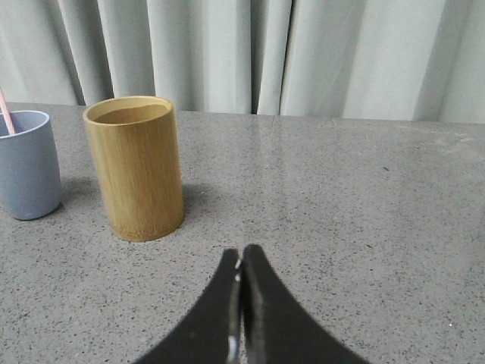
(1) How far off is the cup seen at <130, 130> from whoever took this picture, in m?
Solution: Around 0.320 meters.
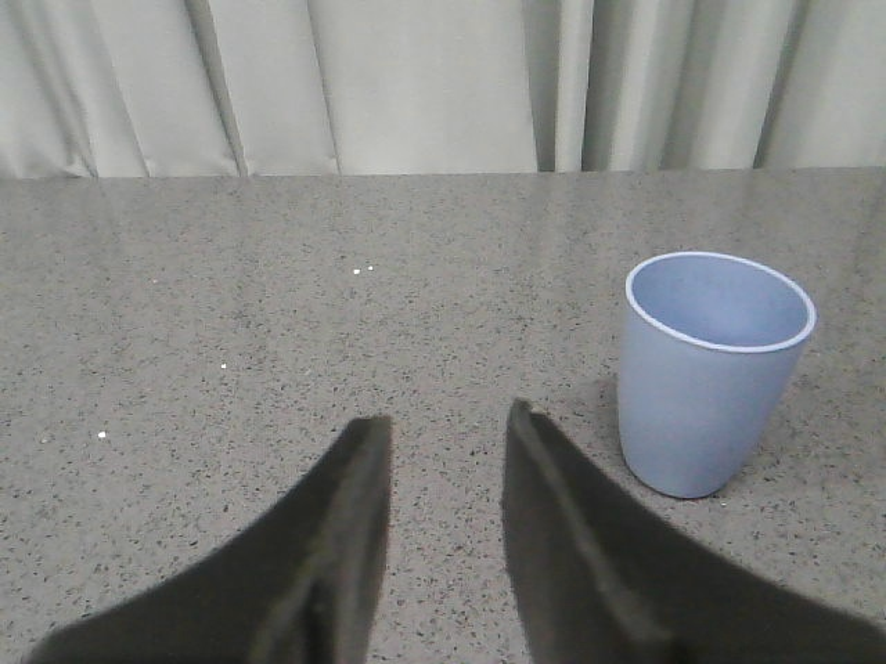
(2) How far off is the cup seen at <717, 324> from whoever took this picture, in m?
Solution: Around 0.344 meters.
